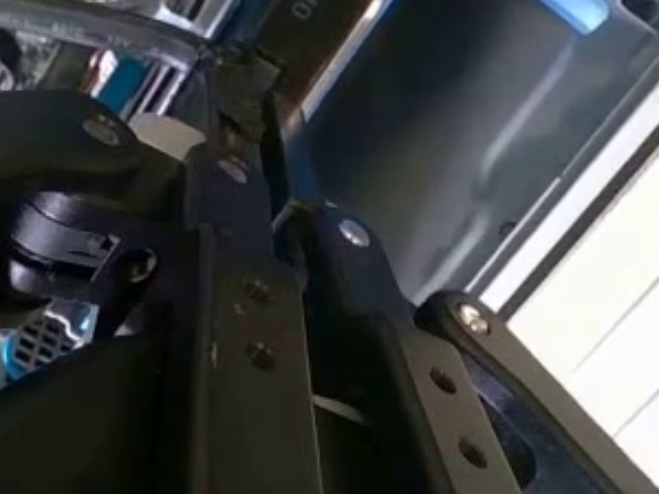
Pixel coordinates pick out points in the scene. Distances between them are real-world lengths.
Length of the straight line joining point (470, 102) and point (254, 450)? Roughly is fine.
16 cm
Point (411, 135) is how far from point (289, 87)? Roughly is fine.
9 cm
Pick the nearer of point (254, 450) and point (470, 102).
point (254, 450)
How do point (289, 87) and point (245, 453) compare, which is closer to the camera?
point (245, 453)
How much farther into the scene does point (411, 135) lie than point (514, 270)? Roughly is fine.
7 cm
